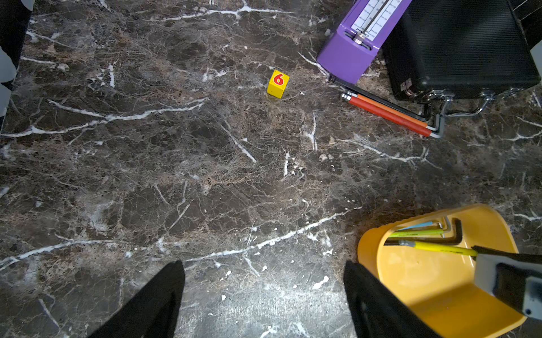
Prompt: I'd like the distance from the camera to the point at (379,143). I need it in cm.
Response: 37.1 cm

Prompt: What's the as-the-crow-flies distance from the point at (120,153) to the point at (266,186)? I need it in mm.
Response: 228 mm

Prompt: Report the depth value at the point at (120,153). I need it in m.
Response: 0.289 m

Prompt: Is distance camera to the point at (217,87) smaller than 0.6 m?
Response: yes

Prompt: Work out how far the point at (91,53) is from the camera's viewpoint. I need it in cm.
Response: 31.3 cm

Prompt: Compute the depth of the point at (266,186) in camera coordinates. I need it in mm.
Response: 316 mm

